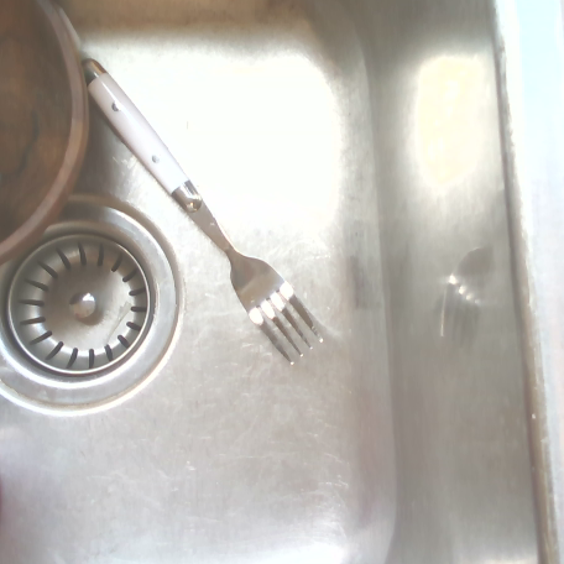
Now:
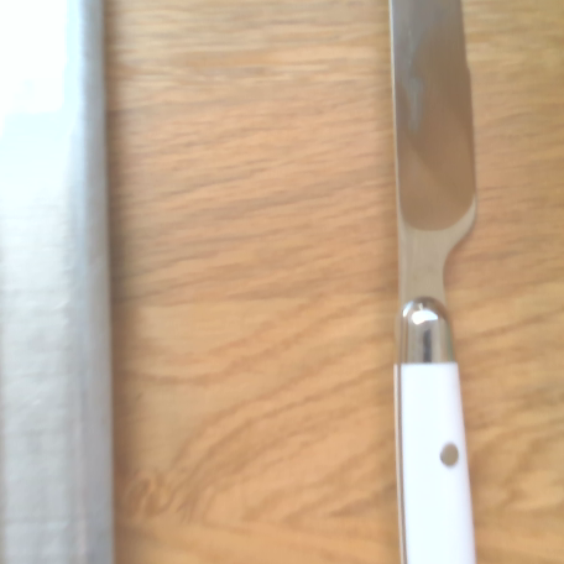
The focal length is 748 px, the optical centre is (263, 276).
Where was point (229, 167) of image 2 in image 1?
out of view
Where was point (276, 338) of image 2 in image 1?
out of view
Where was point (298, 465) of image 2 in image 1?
out of view
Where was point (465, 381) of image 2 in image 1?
out of view
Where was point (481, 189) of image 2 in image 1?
out of view
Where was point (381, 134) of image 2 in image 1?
out of view
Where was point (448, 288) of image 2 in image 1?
out of view
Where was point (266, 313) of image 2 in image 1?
out of view
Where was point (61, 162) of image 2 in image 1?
out of view
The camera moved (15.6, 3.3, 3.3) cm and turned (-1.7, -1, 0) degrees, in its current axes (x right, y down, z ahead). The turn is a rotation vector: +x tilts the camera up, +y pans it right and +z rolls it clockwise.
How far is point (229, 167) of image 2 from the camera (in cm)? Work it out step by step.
In image 1: out of view, so can't triangulate
Depth by eye: about 17.3 cm
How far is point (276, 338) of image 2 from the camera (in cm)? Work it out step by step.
In image 1: out of view, so can't triangulate
Depth by eye: about 17.1 cm
